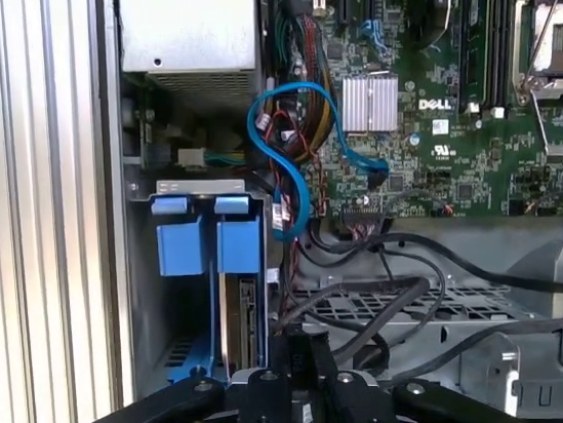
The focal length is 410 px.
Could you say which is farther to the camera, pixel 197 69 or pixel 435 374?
pixel 435 374

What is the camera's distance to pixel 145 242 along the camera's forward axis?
228mm

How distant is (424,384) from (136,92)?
0.610 ft

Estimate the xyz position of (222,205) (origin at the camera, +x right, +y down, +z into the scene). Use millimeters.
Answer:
(-29, -3, 197)

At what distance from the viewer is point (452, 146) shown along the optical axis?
342 mm

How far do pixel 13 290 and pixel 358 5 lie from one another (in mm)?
382

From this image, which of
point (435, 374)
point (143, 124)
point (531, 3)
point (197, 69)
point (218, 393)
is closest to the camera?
point (218, 393)

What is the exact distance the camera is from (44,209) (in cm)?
34.7

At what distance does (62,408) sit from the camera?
0.357 m

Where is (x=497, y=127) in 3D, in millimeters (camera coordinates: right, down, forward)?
(178, -69, 343)

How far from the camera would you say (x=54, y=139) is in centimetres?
34.5

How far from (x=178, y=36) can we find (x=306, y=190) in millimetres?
103

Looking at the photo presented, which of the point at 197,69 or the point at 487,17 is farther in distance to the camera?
the point at 487,17

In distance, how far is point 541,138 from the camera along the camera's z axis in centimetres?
34.4

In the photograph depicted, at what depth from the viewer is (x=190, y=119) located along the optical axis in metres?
0.287

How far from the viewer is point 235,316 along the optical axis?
0.699 ft

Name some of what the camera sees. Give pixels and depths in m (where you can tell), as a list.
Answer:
- disk (243, 319): 0.213 m
- motherboard (448, 99): 0.339 m
- power-supply box (188, 28): 0.187 m
- light blue cable (290, 167)

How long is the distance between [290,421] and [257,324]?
125 millimetres
